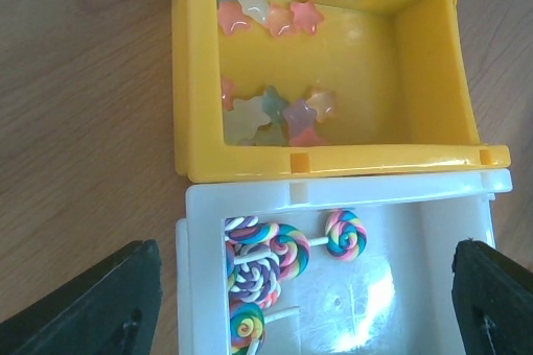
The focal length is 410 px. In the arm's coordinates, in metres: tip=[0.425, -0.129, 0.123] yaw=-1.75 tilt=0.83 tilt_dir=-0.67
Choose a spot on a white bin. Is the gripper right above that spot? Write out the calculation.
White bin: pixel (377, 310)
Where the gripper would land: (201, 251)
Offset right in the picture ≈ 0.099 m
Offset up in the picture ≈ -0.032 m
Picture right, in the arm's axes = (cos(yaw), sin(yaw)) = (cos(-1.75), sin(-1.75)) = (-0.178, -0.984)
Picture up, in the arm's axes = (-sin(yaw), cos(yaw)) = (0.984, -0.178)
Move = offset right * picture right + offset up * picture up = 0.099 * (-0.178, -0.984) + (-0.032) * (0.984, -0.178) = (-0.049, -0.092) m
Target = tip + move = (0.425, -0.129) + (-0.049, -0.092) = (0.376, -0.221) m
Distance to move = sqrt((-0.049)^2 + (-0.092)^2) = 0.104 m
Lined up (within 0.02 m)? 0.104 >= 0.02, so no
